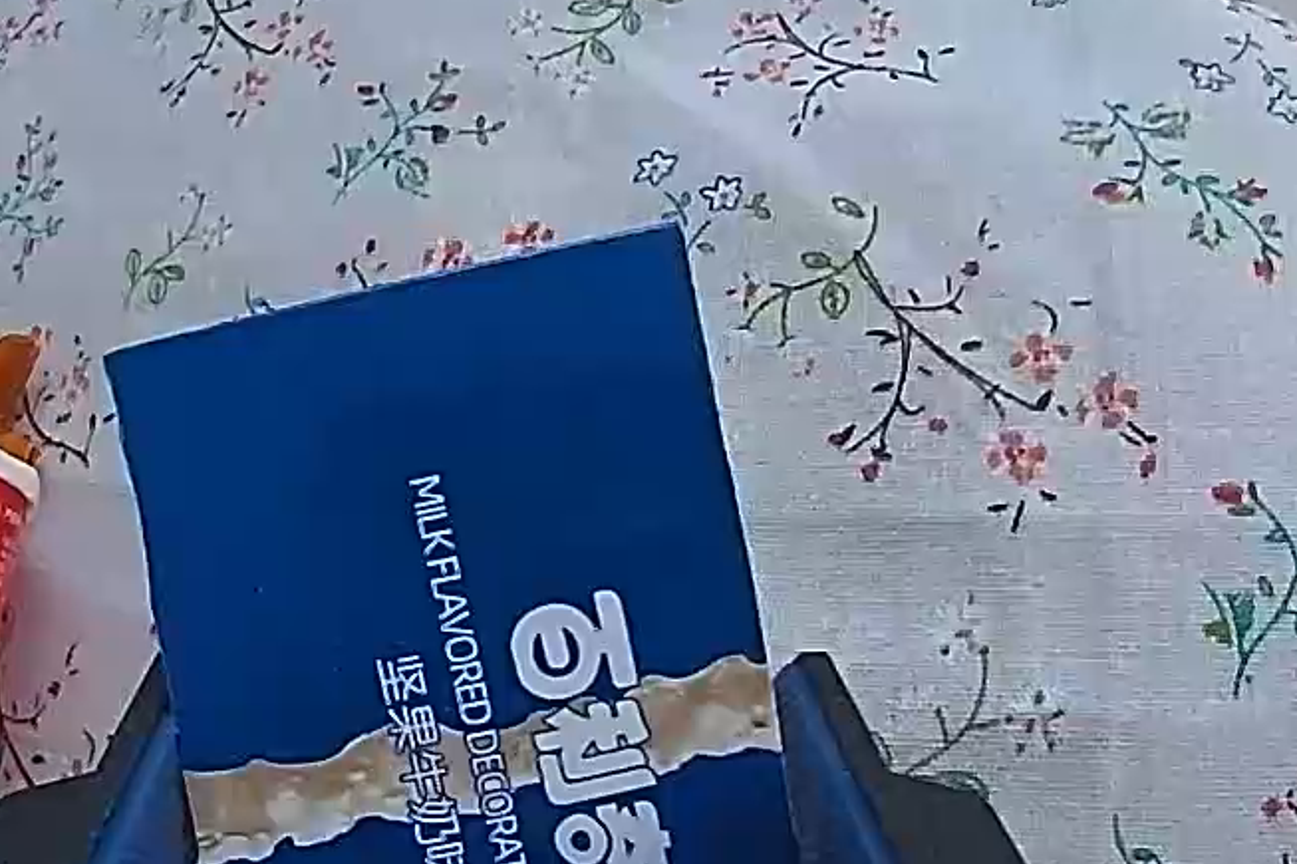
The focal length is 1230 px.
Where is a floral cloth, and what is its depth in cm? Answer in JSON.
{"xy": [1147, 362], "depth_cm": 19.1}
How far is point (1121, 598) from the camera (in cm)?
17.5
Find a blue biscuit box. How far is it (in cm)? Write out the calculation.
Pixel: (451, 586)
Opposite edges: (194, 811), (770, 693)
Span in pixels = sqrt((770 - 194)^2 + (811 - 693)^2) = 588 px
Real span: about 5.2 cm
Distance = focal length * real span / span in pixels = 1230 * 5.2 / 588 = 10.9 cm
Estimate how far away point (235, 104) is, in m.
0.311
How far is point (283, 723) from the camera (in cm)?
10.2
